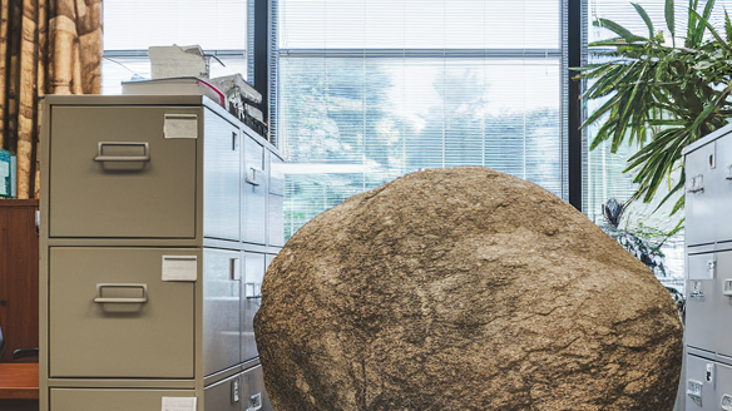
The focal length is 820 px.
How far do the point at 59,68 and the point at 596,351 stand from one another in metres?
3.56

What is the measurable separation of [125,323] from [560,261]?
1124mm

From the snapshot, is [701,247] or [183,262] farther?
[701,247]

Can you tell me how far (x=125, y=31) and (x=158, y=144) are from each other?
10.1 feet

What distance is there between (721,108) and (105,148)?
2.40m

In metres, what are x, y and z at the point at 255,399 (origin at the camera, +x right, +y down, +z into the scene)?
(-0.34, 0.60, 2.55)

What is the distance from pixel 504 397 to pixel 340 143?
110 inches

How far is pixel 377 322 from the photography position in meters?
2.24

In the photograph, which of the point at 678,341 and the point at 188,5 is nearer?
the point at 678,341

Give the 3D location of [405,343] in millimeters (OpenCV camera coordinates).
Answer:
(109, 373, 2187)

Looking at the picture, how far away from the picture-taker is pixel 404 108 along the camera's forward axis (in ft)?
15.4

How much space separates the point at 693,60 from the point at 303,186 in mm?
2184

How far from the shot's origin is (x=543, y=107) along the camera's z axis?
4.59 meters

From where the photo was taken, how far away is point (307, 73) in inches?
187

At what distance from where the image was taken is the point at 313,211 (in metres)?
4.66

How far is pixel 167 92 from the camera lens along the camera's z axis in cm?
224

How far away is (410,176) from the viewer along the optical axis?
2.53m

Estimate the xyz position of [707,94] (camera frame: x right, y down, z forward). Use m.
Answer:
(1.45, -0.47, 3.41)

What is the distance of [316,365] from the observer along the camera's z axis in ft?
7.67

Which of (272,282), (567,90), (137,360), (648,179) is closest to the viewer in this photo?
(137,360)

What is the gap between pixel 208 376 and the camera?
209 centimetres

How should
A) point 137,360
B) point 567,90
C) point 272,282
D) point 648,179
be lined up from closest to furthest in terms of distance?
point 137,360, point 272,282, point 648,179, point 567,90

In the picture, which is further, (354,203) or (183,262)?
(354,203)
